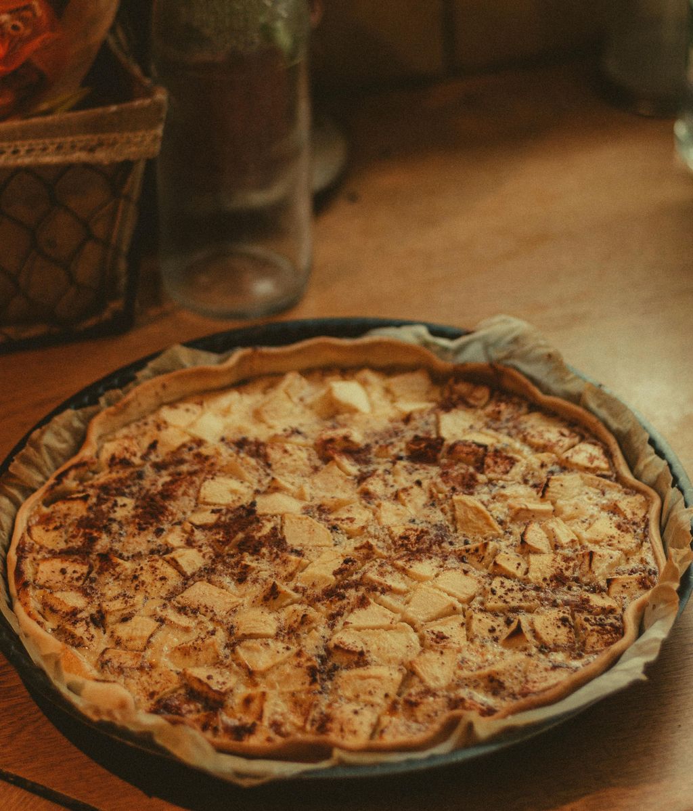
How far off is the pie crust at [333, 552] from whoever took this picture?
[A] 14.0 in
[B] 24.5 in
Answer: [B]
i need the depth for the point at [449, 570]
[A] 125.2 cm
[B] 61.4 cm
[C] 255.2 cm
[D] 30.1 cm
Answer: [B]
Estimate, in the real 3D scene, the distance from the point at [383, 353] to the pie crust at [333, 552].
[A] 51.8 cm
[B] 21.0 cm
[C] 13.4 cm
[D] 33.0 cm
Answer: [C]
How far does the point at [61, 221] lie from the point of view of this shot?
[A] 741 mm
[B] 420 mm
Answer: [A]
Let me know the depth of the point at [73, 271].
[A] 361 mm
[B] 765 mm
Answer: [B]
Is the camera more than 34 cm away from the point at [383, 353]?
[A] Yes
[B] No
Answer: [A]
